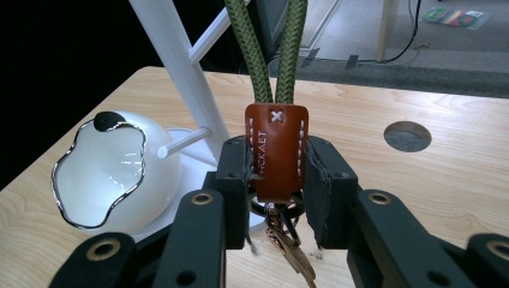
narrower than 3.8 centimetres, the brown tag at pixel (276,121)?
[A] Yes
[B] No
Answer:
[A]
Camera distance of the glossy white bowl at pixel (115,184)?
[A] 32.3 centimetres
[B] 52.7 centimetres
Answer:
[A]
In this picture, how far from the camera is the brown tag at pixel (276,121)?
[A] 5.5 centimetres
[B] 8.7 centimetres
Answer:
[B]
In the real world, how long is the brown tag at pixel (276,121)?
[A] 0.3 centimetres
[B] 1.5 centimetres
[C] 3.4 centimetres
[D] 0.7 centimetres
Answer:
[C]
